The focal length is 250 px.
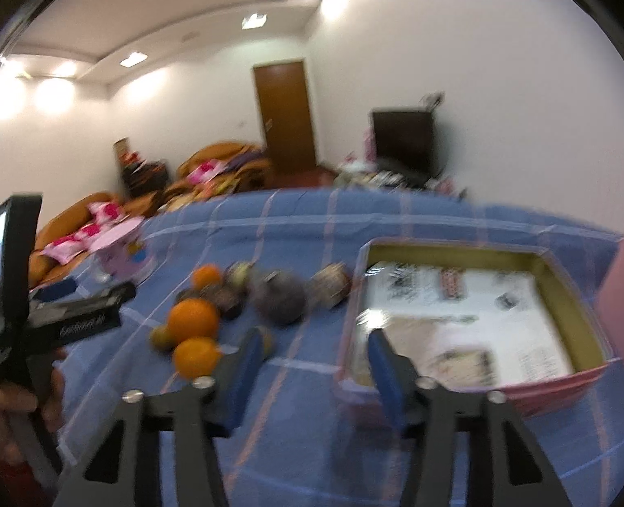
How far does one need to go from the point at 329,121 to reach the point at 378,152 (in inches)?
72.91

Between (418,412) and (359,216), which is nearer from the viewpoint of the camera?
(418,412)

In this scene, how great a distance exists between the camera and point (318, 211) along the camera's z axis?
30.5cm

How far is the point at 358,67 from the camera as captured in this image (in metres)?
2.028

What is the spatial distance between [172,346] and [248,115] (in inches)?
168.97

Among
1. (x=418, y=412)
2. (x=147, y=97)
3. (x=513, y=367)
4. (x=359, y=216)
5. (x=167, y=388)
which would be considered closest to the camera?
(x=418, y=412)

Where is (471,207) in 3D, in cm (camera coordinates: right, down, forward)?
(18.7, -5.7, 24.8)

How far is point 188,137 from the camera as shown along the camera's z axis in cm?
351.4

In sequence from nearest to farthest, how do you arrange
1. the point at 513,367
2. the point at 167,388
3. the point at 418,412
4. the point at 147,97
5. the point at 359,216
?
the point at 418,412, the point at 513,367, the point at 167,388, the point at 359,216, the point at 147,97

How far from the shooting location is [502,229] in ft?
0.734

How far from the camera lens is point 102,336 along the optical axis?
209 mm

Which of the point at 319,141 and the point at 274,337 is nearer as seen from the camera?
the point at 274,337

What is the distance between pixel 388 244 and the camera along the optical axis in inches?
8.86

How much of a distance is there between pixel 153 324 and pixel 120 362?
0.196 feet

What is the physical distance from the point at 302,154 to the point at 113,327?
14.514ft

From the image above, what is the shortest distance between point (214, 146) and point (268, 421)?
13.416 feet

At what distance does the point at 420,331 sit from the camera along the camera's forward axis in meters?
0.184

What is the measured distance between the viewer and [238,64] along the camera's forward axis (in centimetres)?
317.7

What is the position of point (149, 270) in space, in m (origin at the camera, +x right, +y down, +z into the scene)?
(-0.255, 0.022, 0.333)

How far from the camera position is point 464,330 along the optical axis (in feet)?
0.573

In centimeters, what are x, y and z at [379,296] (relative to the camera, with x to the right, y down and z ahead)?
(6.3, 3.9, 22.5)

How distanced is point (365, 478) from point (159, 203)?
3740 millimetres
